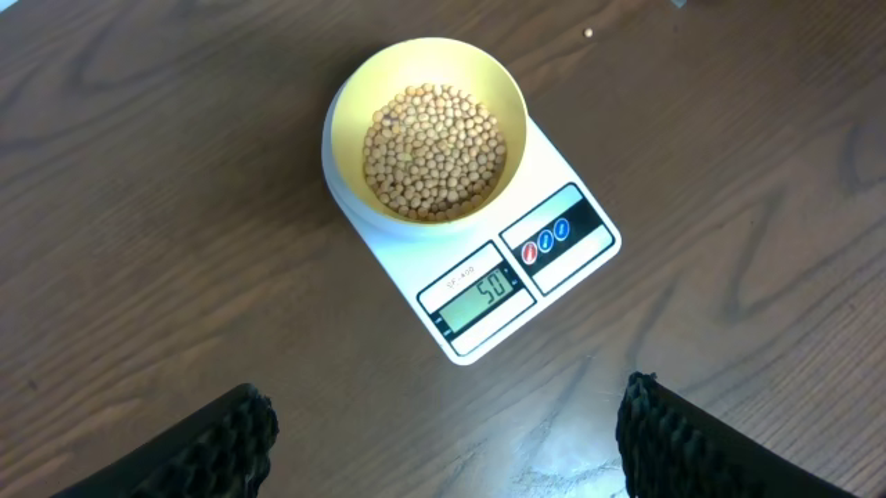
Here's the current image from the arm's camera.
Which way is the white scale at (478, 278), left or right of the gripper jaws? right
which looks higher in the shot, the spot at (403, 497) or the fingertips the fingertips
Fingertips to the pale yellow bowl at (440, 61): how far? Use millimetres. 253 mm
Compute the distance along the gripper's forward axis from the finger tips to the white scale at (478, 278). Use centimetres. 20.5 cm
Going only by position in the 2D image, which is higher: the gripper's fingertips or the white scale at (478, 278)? the white scale at (478, 278)
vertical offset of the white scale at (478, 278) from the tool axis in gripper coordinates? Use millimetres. 86 mm down
